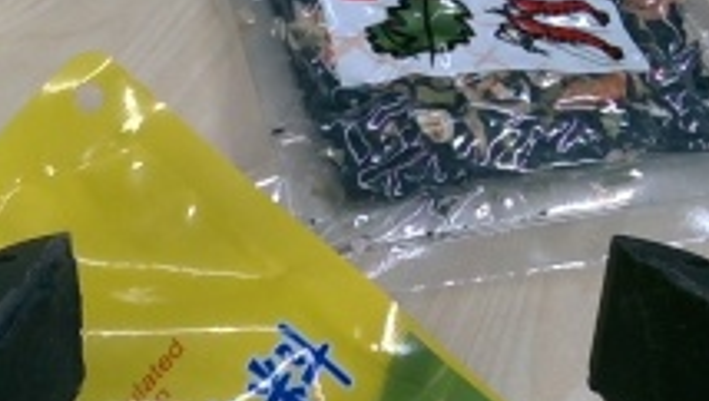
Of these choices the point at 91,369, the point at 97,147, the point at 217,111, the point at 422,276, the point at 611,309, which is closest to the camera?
the point at 611,309

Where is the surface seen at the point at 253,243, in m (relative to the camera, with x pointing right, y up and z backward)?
(-0.024, -0.010, -0.166)

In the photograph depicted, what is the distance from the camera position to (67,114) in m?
0.16

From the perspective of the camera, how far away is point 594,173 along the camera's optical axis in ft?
0.73

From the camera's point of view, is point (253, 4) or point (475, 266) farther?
point (253, 4)

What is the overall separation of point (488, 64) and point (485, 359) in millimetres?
89

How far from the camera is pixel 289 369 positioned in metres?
0.15

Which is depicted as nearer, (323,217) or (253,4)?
(323,217)

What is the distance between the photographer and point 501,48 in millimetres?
225

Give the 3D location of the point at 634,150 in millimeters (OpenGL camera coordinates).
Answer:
(80, 14, -220)

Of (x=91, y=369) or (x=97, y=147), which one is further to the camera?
(x=97, y=147)

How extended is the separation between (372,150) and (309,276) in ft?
0.16

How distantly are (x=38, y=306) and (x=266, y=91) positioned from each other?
0.471 ft

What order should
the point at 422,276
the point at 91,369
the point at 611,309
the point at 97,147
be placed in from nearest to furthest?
the point at 611,309 → the point at 91,369 → the point at 97,147 → the point at 422,276

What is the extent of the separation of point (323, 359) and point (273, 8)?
0.392ft

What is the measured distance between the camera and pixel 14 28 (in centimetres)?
21.7

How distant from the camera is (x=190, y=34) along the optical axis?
0.750 ft

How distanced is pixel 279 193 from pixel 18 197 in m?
0.07

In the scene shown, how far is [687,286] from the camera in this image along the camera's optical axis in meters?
0.09

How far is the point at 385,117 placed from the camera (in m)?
0.20

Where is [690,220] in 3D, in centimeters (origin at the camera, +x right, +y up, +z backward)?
(9.6, -0.6, -22.0)

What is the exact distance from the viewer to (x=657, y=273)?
90 mm

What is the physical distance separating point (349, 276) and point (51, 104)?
0.08 m
